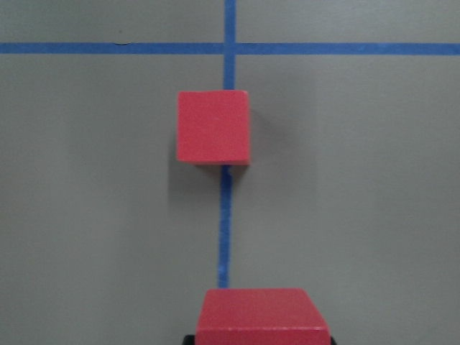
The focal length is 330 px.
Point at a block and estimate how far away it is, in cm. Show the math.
Pixel: (213, 118)
Edges: (213, 90), (213, 164)
Apparent span = 164 - 90 = 74 px
Real span ≈ 5.2 cm
Depth = focal length * real span / apparent span = 330 * 5.2 / 74 = 23.2 cm
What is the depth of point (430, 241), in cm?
26.5
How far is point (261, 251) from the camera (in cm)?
27.6
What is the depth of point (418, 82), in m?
0.269
